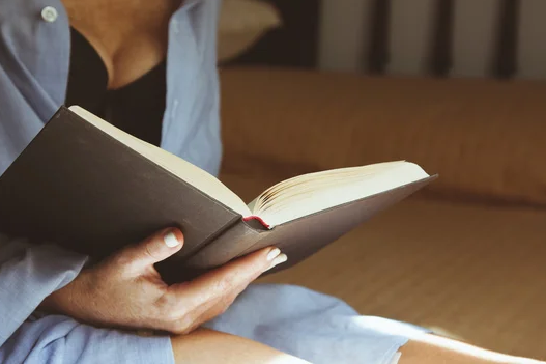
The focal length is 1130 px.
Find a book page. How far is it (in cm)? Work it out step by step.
Position in the image: (170, 164)
Edges: (68, 108), (249, 210)
Size in pixels = √((249 - 68)² + (210 - 108)²) = 208 px
Physical size ≈ 12.2 cm
Distance = focal length × physical size / size in pixels = 1130 × 12.2 / 208 = 66.3 cm
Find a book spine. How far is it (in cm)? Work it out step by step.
Position in the image: (226, 246)
Edges: (187, 267), (261, 227)
Size in pixels = √((261 - 187)² + (267 - 227)²) = 84 px
Physical size ≈ 5.2 cm
Distance = focal length × physical size / size in pixels = 1130 × 5.2 / 84 = 70.0 cm
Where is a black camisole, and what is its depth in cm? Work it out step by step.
Position in the image: (119, 102)
Edges: (69, 61), (162, 122)
Size in pixels = √((162 - 69)² + (122 - 61)²) = 111 px
Physical size ≈ 9.6 cm
Distance = focal length × physical size / size in pixels = 1130 × 9.6 / 111 = 97.7 cm
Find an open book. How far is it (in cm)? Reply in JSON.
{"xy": [171, 191], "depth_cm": 65.5}
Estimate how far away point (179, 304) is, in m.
0.733
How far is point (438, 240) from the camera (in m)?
1.196
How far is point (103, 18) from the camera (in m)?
1.013
